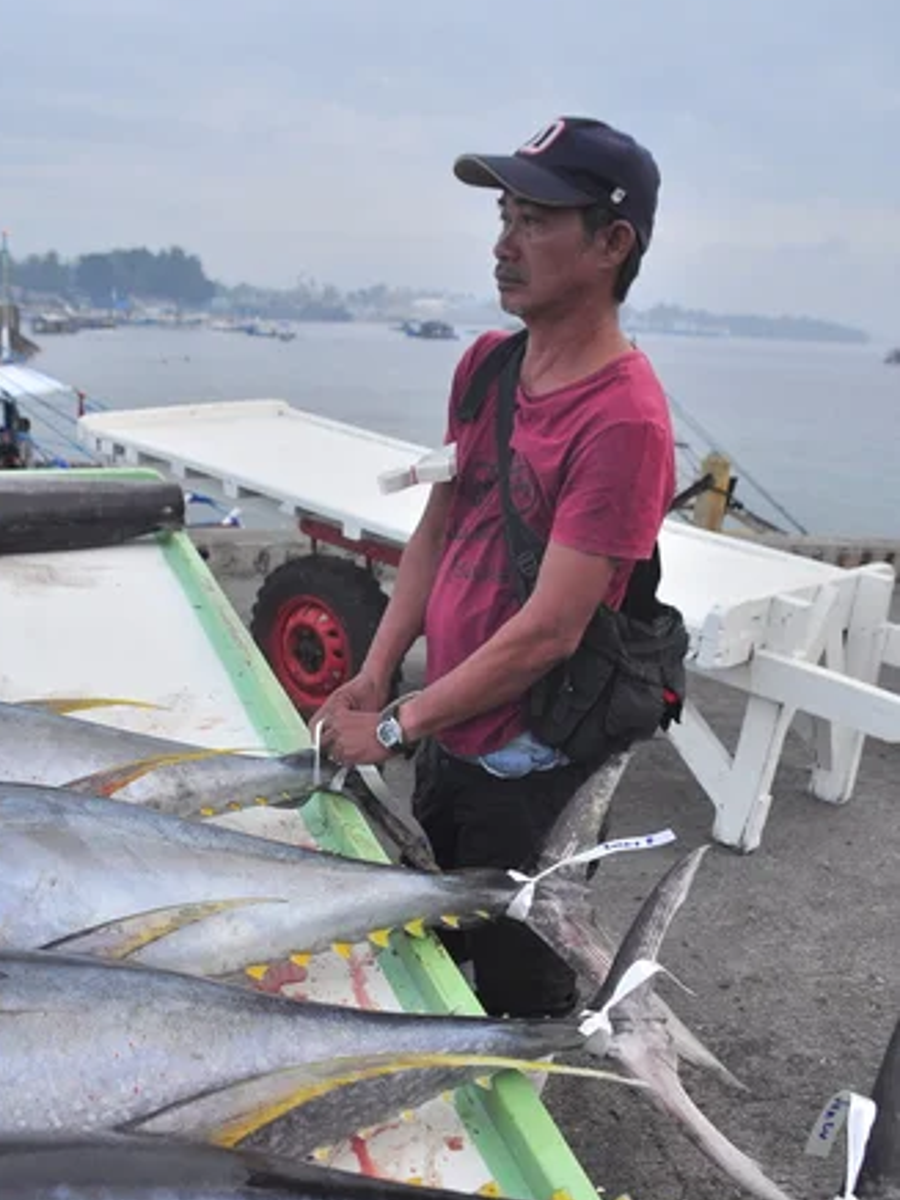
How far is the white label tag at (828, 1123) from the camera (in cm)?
173.7
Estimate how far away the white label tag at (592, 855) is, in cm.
213.9
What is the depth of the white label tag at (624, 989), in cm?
188.6
